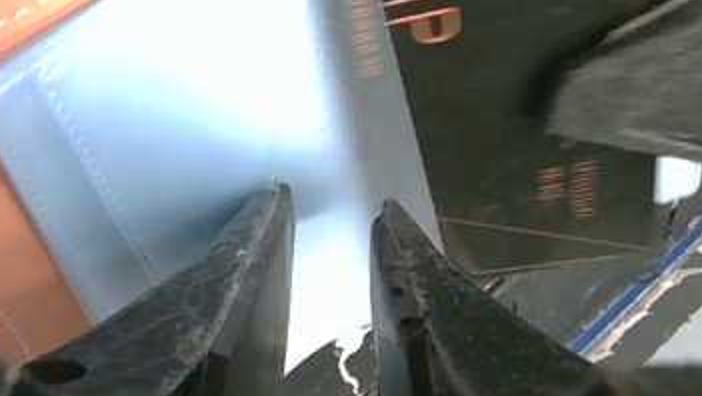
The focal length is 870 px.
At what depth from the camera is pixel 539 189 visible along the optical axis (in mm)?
164

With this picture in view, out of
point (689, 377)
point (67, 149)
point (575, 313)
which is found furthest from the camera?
point (575, 313)

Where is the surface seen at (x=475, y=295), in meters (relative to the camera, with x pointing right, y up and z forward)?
(0.014, -0.011, 0.099)

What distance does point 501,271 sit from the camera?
180 mm

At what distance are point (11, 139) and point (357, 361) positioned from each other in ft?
0.378

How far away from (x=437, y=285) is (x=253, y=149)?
0.048m

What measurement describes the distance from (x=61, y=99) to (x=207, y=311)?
0.040 meters

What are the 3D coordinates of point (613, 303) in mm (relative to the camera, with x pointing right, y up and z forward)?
(89, -35, 300)

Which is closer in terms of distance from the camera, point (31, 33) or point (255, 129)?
point (31, 33)

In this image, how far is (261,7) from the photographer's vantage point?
126 mm

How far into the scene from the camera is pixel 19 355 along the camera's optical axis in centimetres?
13.4

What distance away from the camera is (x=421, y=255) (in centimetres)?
11.9

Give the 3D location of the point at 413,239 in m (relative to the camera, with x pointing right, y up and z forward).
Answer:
(0.009, -0.006, 0.125)

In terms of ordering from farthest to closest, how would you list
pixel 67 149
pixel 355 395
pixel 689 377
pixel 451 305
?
pixel 355 395 > pixel 67 149 > pixel 451 305 > pixel 689 377

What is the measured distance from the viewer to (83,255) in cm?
13.1

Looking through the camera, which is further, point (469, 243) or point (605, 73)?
point (469, 243)

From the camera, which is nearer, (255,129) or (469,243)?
(255,129)

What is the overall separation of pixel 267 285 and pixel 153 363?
46 mm

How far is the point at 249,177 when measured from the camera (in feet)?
0.470

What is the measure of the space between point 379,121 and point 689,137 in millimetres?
52

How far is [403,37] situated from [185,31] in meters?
0.036

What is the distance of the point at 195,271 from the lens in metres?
0.106

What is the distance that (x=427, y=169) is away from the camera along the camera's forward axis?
158 millimetres
